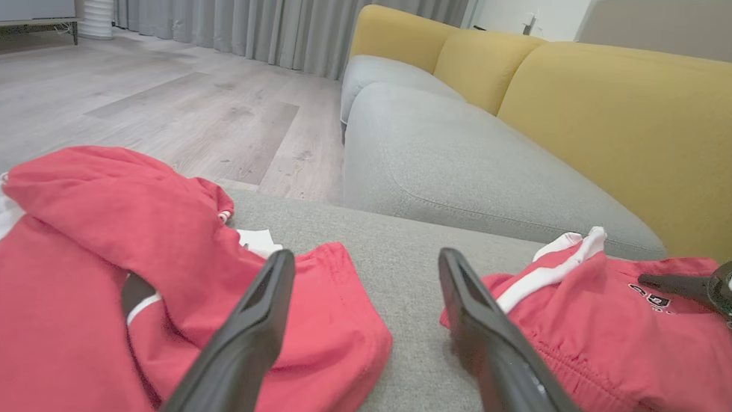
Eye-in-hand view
Prompt: depth of the surface at column 564, row 360
Response: ~172 millimetres

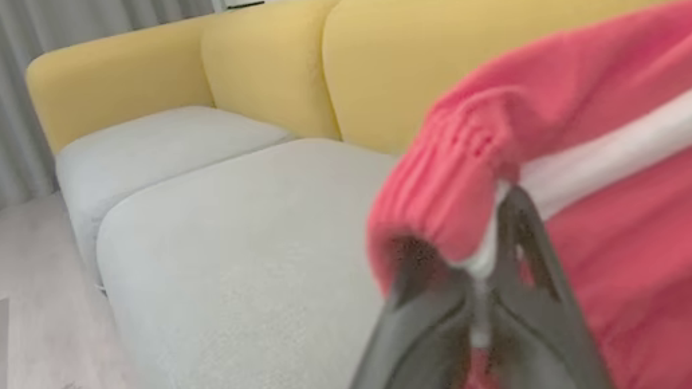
Prompt: depth of the surface at column 284, row 138
Response: ~1790 millimetres

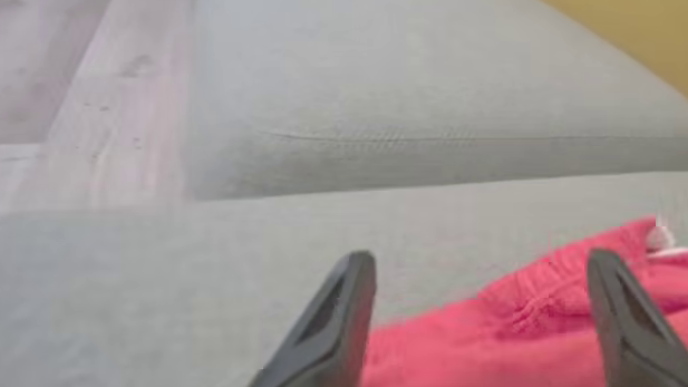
Prompt: depth of the surface at column 141, row 229
Response: ~258 millimetres

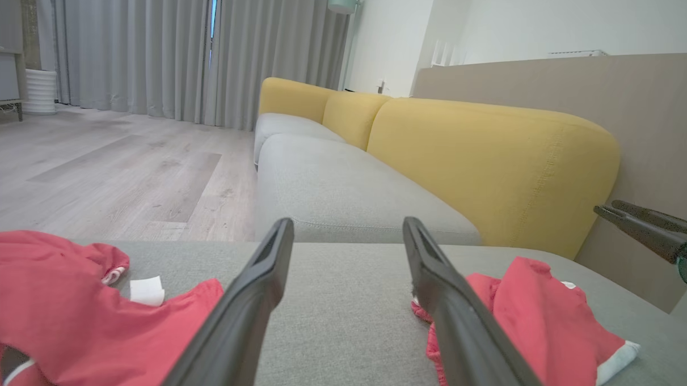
Prompt: depth of the surface at column 390, row 259
Response: ~390 millimetres

